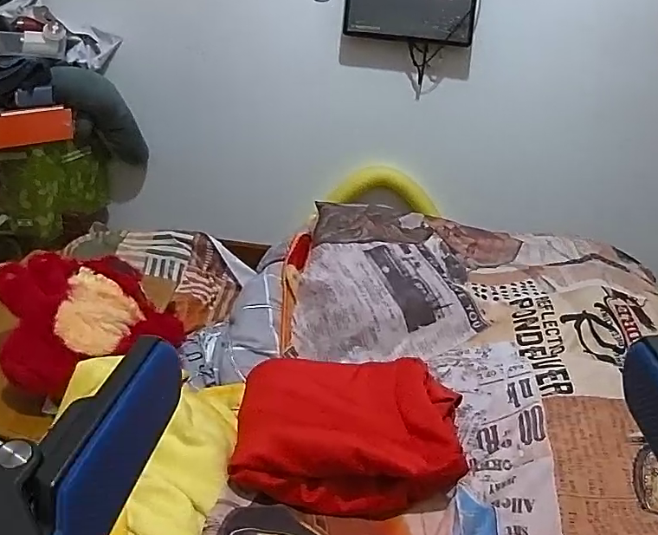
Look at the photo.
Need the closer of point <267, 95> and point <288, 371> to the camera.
Point <288, 371>.
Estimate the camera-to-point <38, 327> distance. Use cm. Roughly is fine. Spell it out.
Sixty-three centimetres.
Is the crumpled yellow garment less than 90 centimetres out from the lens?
Yes.
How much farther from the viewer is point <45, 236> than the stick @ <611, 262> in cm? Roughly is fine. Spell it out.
Not in this picture.
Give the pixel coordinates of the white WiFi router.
Not in this picture.
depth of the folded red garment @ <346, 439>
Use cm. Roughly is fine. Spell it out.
Forty-nine centimetres.
